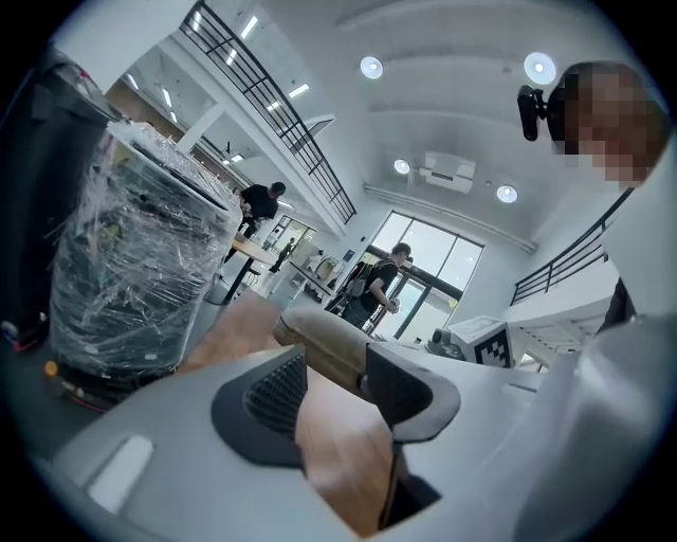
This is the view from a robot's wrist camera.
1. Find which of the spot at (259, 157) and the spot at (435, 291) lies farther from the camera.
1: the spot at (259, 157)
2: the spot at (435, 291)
2
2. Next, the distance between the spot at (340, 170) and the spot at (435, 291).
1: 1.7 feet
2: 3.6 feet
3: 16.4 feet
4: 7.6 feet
3
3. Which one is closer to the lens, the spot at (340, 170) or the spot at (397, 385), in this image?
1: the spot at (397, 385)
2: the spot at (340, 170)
1
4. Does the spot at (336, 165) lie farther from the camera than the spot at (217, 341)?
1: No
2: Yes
2
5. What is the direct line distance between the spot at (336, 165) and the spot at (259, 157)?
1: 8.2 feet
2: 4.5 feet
1
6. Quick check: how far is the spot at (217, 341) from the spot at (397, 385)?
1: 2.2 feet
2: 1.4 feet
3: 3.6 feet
2
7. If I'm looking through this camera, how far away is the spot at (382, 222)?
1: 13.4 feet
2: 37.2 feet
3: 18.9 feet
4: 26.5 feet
3
